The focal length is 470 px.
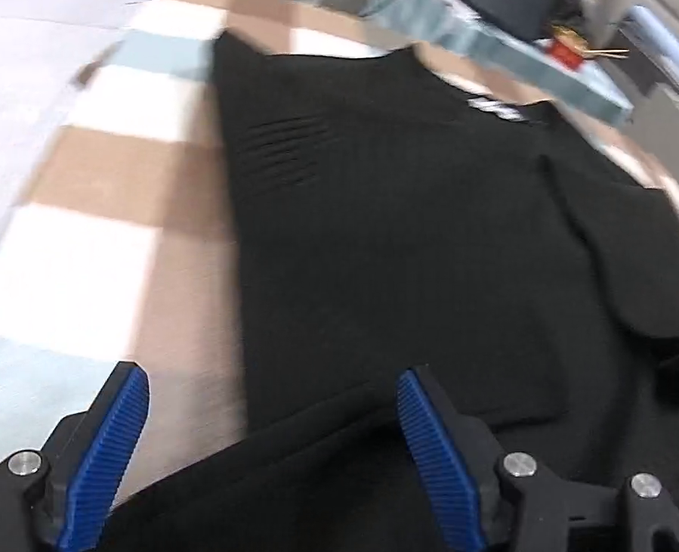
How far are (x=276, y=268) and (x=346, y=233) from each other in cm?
4.0

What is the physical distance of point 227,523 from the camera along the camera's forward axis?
4.74 inches

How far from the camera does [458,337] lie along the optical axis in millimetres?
200

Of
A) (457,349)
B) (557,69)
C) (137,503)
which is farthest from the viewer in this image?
(557,69)

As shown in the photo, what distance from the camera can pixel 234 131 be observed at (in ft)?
0.781

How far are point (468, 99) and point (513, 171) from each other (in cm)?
10.0

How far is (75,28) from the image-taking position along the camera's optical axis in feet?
3.955

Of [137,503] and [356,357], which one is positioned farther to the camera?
[356,357]

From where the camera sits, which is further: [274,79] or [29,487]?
[274,79]

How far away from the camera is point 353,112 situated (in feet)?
0.905

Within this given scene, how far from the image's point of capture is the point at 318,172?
0.234 metres

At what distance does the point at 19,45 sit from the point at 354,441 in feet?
5.105

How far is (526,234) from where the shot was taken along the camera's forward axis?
0.262 metres

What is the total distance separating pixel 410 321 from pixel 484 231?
84mm

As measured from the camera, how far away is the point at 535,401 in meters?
0.191

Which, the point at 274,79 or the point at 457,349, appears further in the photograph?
the point at 274,79

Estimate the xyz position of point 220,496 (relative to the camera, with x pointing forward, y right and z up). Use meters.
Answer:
(0.124, -0.033, -0.066)

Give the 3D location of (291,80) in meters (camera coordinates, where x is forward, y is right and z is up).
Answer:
(0.280, -0.029, 0.125)

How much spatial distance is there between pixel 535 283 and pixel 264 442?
17.2 centimetres

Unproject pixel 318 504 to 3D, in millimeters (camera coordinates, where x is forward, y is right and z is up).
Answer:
(135, -4, -72)

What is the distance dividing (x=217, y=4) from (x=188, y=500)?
416mm

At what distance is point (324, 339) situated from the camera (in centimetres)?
17.9

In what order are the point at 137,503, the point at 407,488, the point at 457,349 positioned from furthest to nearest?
the point at 457,349, the point at 407,488, the point at 137,503
